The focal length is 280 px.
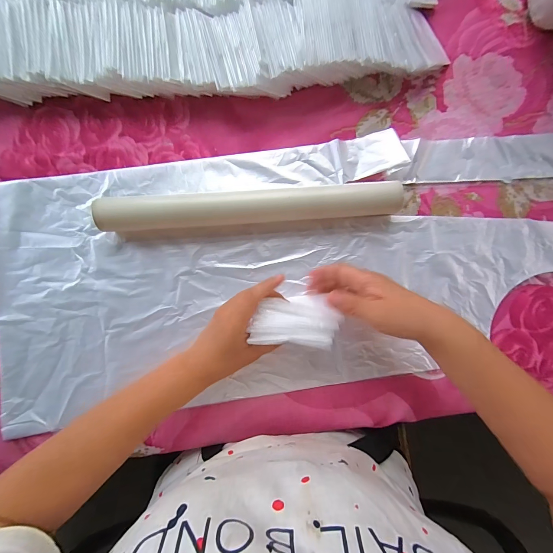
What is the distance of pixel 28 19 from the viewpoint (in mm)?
321

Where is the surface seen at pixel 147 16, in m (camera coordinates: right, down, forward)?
(-0.150, -0.302, 0.329)

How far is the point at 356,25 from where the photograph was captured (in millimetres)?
332

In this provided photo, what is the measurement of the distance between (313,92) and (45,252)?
39.5 centimetres

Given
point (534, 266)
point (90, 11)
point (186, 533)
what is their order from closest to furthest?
1. point (186, 533)
2. point (90, 11)
3. point (534, 266)

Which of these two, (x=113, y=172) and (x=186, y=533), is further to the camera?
(x=113, y=172)

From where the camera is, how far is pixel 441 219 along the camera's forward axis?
369 mm

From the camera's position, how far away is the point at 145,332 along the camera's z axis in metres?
0.357

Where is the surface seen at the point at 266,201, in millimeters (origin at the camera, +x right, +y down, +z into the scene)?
(-12, -93, 352)

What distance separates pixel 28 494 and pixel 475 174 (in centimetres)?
56.6

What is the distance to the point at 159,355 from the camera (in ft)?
1.175

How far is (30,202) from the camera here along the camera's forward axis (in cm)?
35.5

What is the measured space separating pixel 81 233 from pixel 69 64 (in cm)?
19.3

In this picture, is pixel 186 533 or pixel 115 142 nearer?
pixel 186 533

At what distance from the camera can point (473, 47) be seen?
1.235 feet

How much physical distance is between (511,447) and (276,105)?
453 millimetres

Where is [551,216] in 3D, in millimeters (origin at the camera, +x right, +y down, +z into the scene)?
(358, -78, 371)

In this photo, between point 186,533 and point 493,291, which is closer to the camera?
point 186,533

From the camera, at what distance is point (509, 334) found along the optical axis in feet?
1.195

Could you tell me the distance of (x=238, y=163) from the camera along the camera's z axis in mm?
366

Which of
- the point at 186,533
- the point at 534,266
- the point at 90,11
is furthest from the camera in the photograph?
the point at 534,266

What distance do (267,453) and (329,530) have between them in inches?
3.62

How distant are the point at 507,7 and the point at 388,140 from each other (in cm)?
24.7
